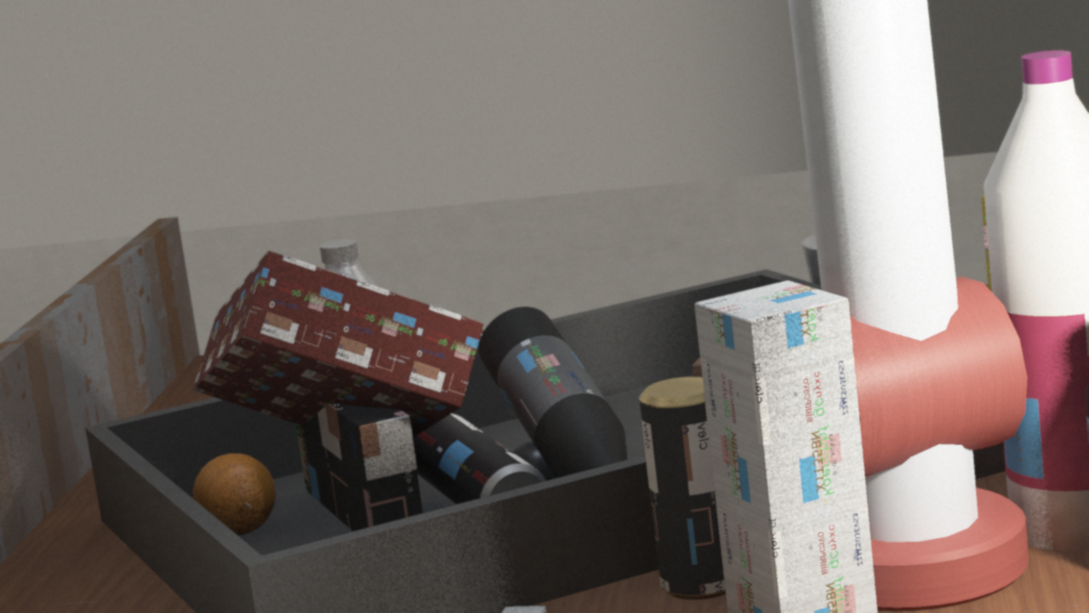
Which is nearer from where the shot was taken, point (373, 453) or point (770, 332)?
point (770, 332)

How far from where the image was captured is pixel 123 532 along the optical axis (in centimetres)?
173.4

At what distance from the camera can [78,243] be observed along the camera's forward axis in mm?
6378

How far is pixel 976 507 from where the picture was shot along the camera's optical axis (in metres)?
1.468

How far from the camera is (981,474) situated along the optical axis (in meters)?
1.648

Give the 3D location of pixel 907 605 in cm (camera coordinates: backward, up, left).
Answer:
(-142.3, -18.1, -22.0)

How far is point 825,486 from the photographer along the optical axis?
1.366 m

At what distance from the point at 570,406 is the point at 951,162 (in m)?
4.520

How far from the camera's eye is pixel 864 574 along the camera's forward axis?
1388 mm

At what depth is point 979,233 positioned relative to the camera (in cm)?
520.5

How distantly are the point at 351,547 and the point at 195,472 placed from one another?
390mm

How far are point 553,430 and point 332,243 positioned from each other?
0.334 meters

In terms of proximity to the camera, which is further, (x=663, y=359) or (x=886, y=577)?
(x=663, y=359)

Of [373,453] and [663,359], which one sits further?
[663,359]

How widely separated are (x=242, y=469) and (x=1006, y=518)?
0.556 m

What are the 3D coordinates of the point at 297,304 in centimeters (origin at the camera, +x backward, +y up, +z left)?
(-157.4, 0.1, 16.6)

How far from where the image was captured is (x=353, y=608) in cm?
146.0

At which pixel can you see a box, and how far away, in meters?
(334, 347), 1.576 meters

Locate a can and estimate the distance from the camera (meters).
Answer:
(469, 462), 1.641 meters
